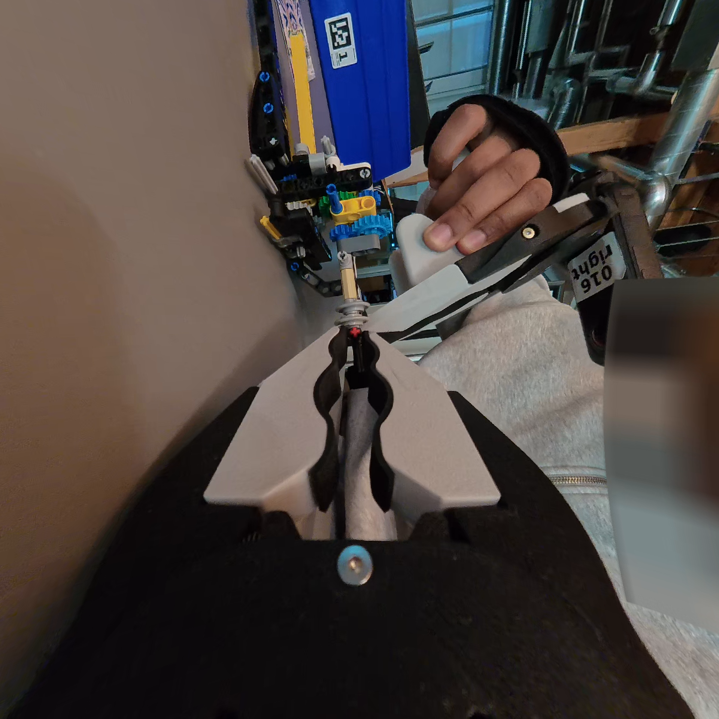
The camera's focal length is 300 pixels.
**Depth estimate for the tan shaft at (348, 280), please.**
about 5.8 in

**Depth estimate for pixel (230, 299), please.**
about 4.7 in

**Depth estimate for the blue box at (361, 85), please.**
about 14.8 in

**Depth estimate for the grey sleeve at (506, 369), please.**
about 12.6 in

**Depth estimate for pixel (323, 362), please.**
about 4.2 in

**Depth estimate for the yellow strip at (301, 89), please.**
about 5.8 in

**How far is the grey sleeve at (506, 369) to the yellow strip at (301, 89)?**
about 11.4 in

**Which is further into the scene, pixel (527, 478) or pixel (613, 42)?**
pixel (613, 42)

